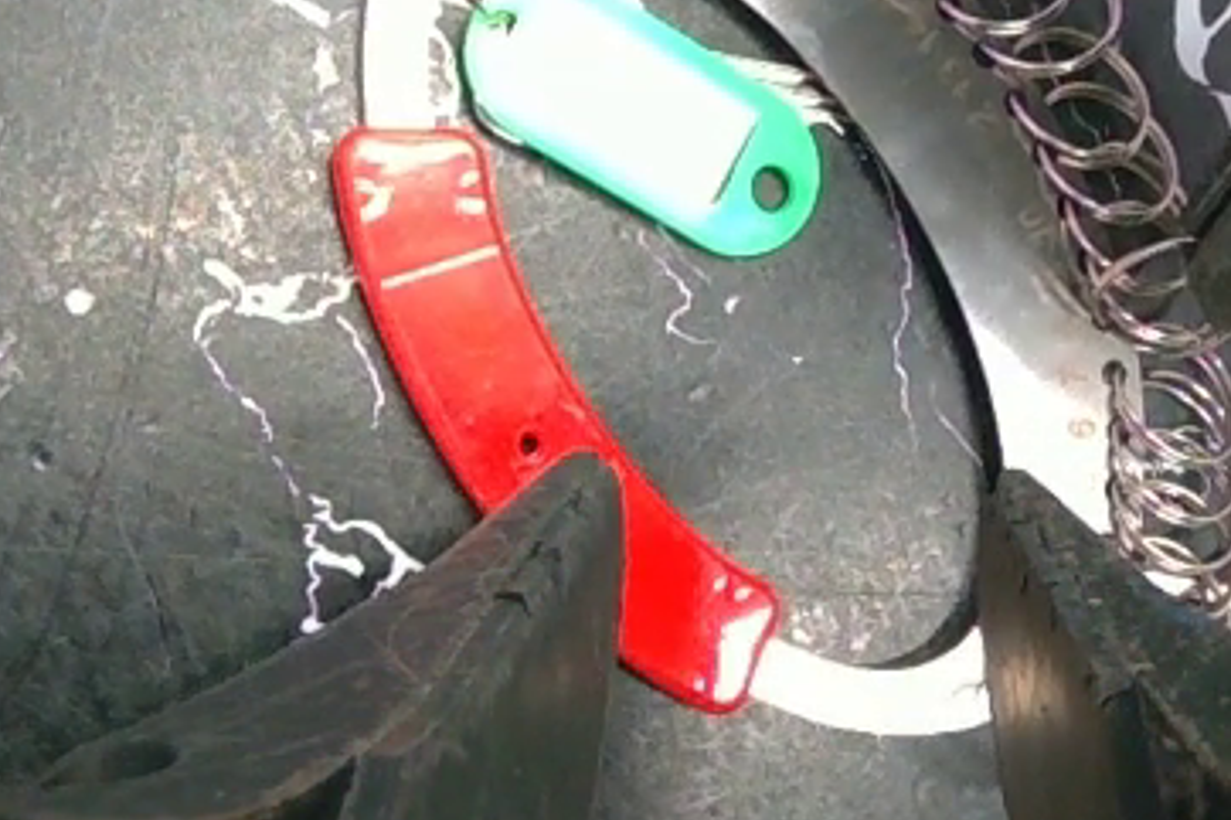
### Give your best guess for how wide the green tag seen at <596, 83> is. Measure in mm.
22mm

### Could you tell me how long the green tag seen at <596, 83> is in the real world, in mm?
48mm

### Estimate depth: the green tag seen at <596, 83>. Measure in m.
0.182m

